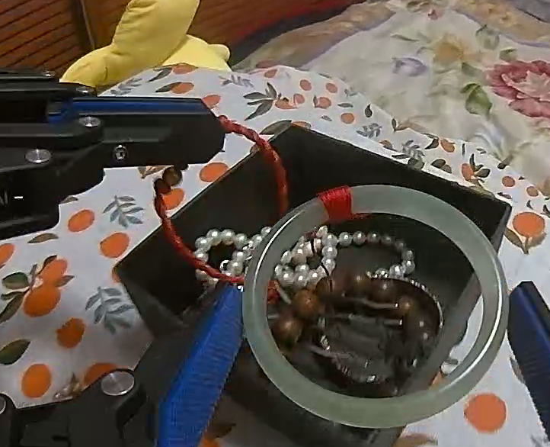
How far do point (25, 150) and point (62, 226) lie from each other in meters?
0.221

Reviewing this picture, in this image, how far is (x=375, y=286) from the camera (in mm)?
218

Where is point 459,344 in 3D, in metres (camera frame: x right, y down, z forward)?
(0.085, 0.060, 0.207)

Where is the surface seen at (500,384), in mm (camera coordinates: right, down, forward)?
(99, 77, 188)

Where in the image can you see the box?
[484,210]

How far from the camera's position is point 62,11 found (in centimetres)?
77.2

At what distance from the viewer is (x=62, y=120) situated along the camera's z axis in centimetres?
13.2

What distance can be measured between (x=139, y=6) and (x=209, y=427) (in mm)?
535

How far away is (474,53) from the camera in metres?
0.996

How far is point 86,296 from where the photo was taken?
0.859 feet

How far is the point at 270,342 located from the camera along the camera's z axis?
11.7cm

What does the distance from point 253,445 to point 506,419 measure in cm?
11.1

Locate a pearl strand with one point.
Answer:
(301, 249)

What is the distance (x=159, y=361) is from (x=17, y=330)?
21.0 centimetres

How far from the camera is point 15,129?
0.108 metres

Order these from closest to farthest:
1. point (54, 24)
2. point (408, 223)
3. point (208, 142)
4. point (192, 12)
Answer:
1. point (208, 142)
2. point (408, 223)
3. point (192, 12)
4. point (54, 24)

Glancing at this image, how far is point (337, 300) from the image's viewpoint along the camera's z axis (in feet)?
0.693

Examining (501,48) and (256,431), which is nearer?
(256,431)
